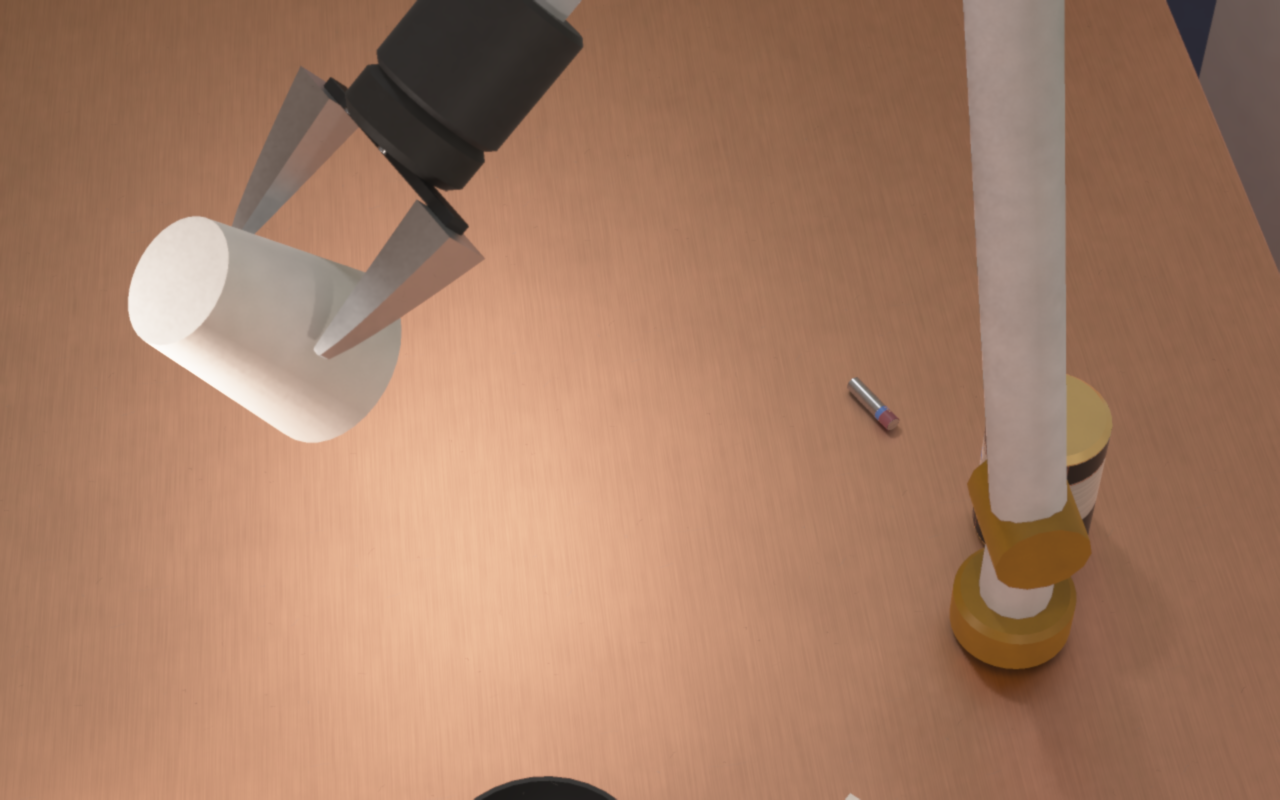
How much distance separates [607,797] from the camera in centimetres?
119.8

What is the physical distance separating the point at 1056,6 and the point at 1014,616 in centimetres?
47.1

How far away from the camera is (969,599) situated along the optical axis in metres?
1.30

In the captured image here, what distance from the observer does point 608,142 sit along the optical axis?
1.61m

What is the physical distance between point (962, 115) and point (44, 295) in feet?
2.24

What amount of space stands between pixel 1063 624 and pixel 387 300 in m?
0.53

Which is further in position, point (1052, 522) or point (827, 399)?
point (827, 399)

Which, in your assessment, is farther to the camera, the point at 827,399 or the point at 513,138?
the point at 513,138

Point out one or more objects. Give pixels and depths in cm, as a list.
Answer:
- battery [873, 403]: 142.9 cm

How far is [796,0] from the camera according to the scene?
1.71 metres

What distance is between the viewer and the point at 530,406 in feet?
4.75

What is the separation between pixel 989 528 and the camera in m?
1.23

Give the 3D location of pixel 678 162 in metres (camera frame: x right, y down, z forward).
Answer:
(0.028, -0.176, 1.594)

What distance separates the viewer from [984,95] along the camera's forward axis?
3.161 feet

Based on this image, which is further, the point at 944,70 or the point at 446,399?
the point at 944,70

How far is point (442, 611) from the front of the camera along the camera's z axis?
134.5cm

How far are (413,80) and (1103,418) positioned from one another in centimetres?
52.9

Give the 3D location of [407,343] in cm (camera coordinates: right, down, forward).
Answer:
(-16.0, -3.9, 148.8)
